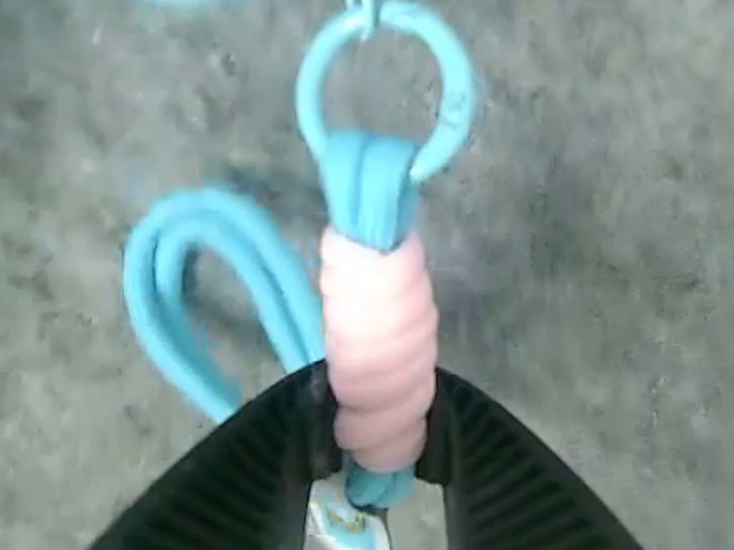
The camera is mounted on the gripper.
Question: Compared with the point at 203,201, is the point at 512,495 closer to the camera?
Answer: yes

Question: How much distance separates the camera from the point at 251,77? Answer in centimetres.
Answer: 15.3 centimeters

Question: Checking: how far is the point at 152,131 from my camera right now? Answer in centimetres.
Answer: 15.7 centimeters

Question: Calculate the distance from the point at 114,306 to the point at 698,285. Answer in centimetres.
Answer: 12.8 centimeters

